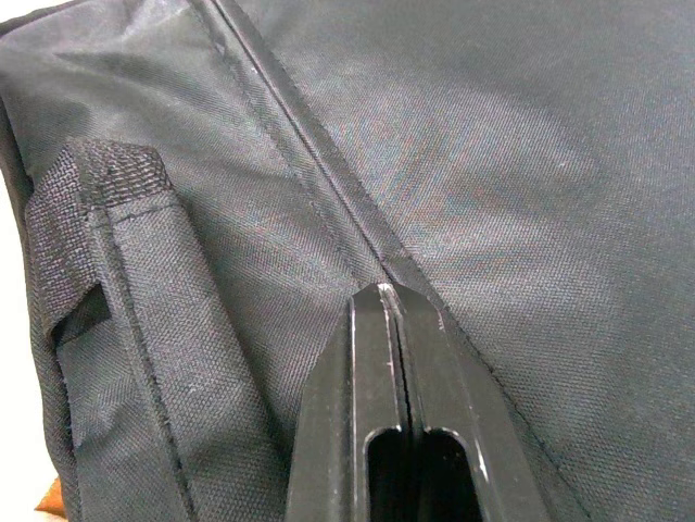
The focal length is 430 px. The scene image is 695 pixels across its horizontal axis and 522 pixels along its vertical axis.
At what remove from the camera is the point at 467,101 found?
124 millimetres

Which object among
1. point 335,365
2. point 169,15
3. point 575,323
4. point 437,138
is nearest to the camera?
point 335,365

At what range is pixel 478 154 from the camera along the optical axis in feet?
0.377

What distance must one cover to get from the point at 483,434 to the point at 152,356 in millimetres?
64

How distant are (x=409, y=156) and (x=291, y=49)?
0.063m

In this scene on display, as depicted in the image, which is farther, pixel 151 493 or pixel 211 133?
pixel 211 133

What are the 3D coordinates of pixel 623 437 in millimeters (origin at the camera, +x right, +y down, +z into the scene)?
(53, 34, 81)

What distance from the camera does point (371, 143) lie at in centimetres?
12.3

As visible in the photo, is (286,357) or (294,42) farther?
(294,42)

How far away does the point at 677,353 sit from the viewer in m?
0.088

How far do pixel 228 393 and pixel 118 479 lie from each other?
30mm

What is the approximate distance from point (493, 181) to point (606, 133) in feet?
0.119

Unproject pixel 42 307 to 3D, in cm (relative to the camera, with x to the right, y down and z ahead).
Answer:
(-7.7, 1.2, 10.7)

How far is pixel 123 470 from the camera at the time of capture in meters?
0.085

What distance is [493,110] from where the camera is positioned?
0.398ft

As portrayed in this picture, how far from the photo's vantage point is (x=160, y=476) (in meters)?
0.079

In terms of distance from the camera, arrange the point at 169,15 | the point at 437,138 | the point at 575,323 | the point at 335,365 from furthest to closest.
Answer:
the point at 169,15 → the point at 437,138 → the point at 575,323 → the point at 335,365

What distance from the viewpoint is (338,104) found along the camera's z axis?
5.19 inches

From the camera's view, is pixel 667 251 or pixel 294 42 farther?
pixel 294 42

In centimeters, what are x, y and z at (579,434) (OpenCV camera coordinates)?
(4.4, 3.4, 8.2)

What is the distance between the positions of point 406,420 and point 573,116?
0.336 feet

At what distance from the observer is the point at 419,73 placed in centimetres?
13.2

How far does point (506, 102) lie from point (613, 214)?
43 mm
